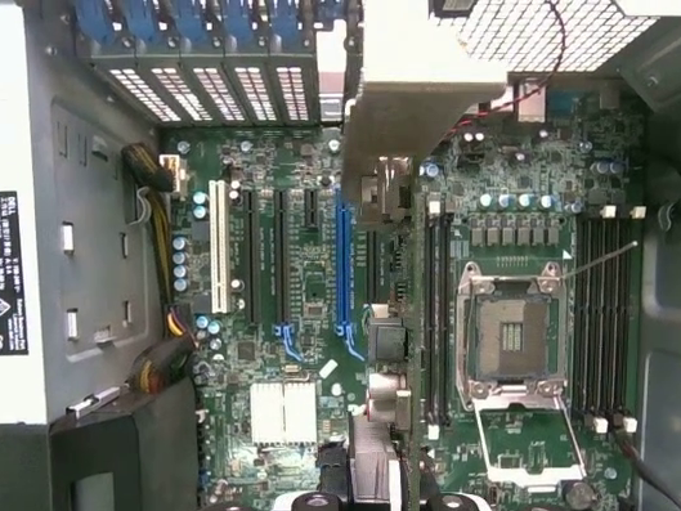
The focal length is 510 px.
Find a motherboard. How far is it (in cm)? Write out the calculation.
Position in the image: (519, 269)
Edges: (190, 315), (637, 308)
Apparent span = sqrt((637 - 190)^2 + (315 - 308)^2) = 447 px
Real span ≈ 30.8 cm
Distance = focal length * real span / apparent span = 510 * 30.8 / 447 = 35.1 cm
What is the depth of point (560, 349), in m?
0.351
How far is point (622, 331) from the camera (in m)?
0.351
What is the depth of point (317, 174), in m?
0.340
